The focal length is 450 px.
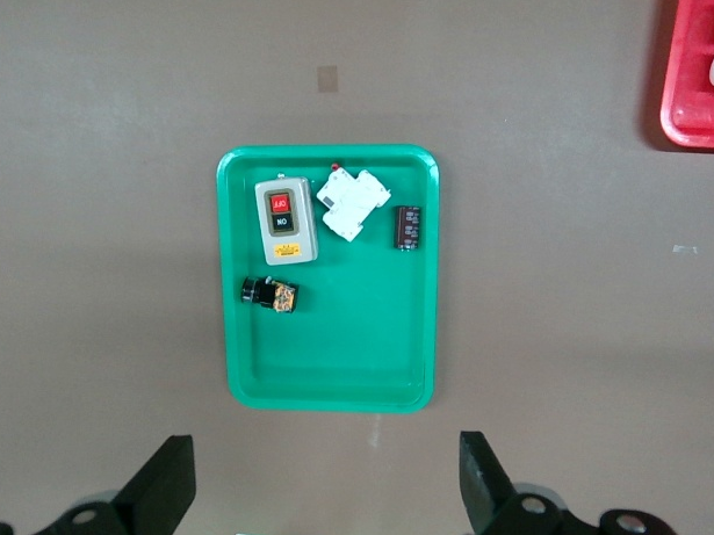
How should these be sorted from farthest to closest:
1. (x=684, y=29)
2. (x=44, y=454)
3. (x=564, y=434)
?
(x=44, y=454) > (x=564, y=434) > (x=684, y=29)

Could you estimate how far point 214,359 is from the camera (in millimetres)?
605

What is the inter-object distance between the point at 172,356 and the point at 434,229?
0.389 m

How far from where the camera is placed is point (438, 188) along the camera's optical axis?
0.516 m

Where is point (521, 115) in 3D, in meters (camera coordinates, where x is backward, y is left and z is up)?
(-0.521, -0.191, 0.176)

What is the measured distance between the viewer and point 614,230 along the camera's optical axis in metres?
0.536

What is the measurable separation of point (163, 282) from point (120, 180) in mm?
140

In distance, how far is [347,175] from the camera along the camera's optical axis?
51.4cm

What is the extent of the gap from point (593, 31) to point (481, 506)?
1.809 ft

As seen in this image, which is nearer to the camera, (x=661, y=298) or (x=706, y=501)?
(x=661, y=298)

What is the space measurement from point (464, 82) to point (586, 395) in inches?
16.53

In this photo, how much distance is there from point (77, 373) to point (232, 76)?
0.457 metres

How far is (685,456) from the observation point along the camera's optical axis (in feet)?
1.906

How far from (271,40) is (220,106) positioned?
0.098m

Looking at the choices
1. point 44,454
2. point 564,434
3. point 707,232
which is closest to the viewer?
point 707,232

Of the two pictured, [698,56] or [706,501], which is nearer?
[698,56]

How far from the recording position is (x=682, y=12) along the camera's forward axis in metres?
0.480

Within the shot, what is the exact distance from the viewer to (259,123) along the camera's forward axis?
54.4cm

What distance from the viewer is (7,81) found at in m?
0.557

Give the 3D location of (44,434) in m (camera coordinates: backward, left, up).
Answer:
(-0.646, 0.454, -0.243)

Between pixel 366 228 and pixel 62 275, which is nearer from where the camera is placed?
pixel 366 228

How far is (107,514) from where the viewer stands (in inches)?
4.09

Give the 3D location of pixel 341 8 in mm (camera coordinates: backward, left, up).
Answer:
(-514, 17, 296)
